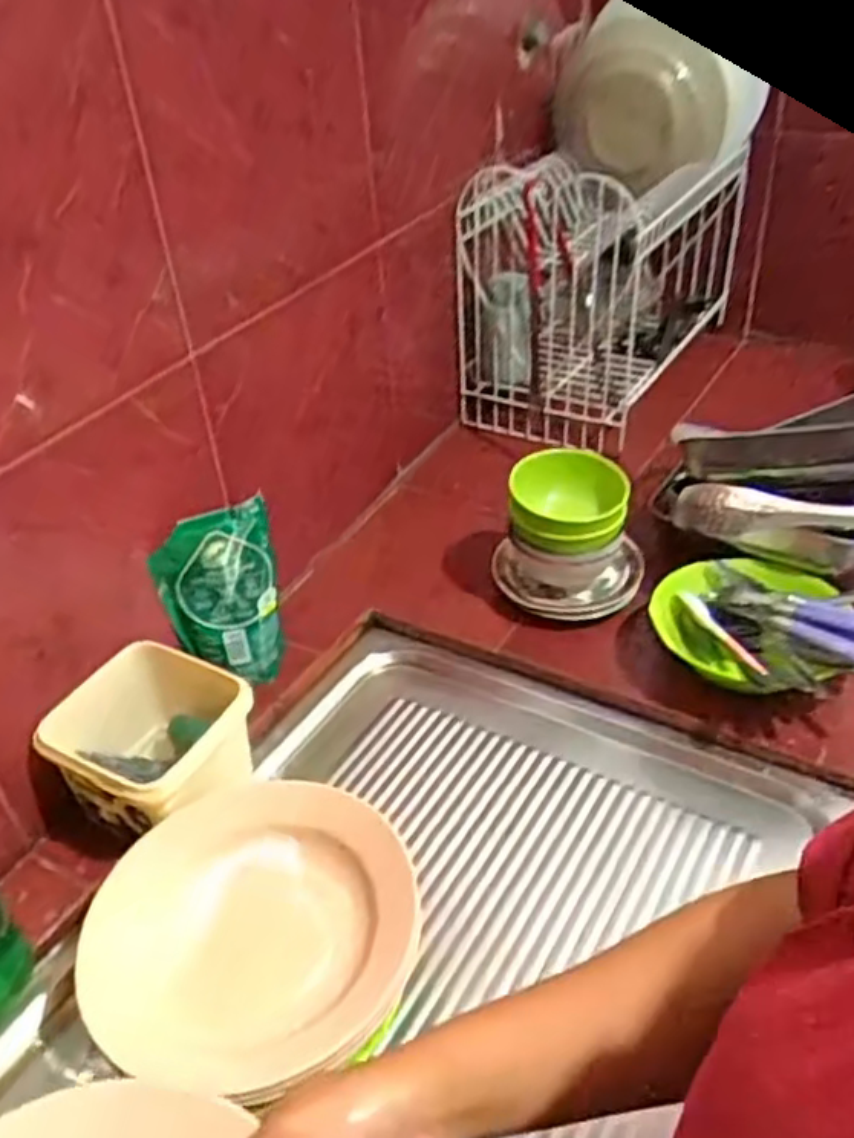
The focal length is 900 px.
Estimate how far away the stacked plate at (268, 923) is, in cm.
62.8
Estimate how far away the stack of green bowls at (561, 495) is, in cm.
85.4
